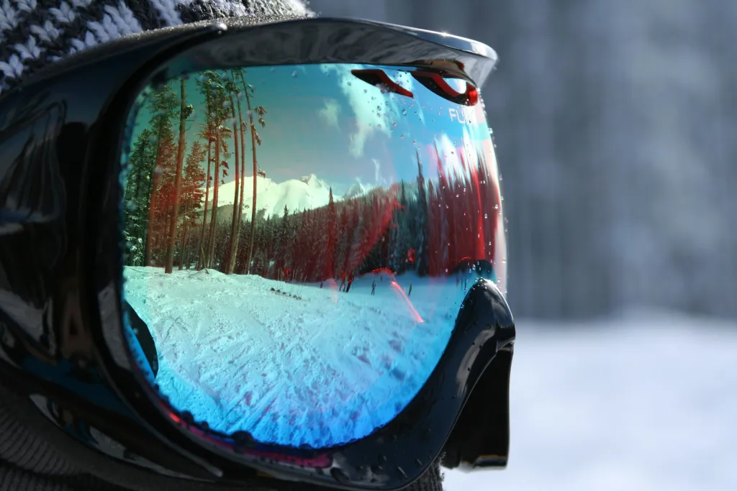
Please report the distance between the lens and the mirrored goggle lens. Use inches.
About 11.2 inches.

